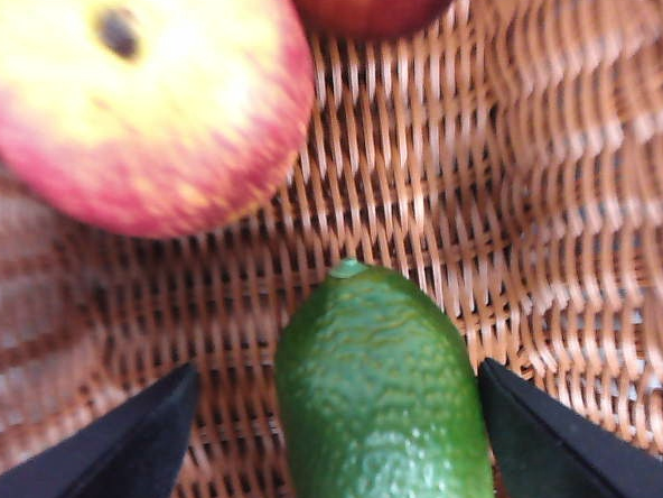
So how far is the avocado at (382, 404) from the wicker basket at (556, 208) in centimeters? 8 cm
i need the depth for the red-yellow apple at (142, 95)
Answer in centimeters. 9 cm
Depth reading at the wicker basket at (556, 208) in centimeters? 15 cm
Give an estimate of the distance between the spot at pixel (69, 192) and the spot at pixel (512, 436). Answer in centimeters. 10 cm
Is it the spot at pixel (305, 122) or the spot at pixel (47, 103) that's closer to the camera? The spot at pixel (47, 103)
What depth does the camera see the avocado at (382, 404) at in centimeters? 11 cm
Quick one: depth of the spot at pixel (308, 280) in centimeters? 16 cm
